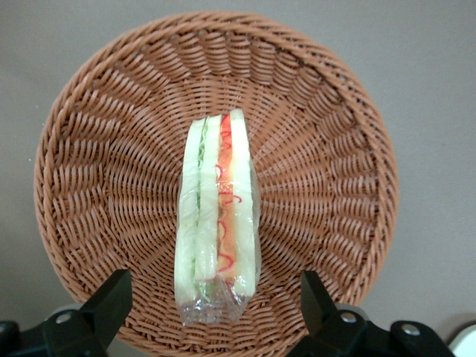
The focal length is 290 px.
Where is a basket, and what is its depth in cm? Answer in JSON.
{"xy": [320, 187], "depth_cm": 26.7}
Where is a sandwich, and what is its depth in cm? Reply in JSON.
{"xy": [217, 216], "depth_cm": 18.2}
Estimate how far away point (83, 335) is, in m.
0.093
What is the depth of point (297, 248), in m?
0.276
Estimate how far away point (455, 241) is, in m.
0.288
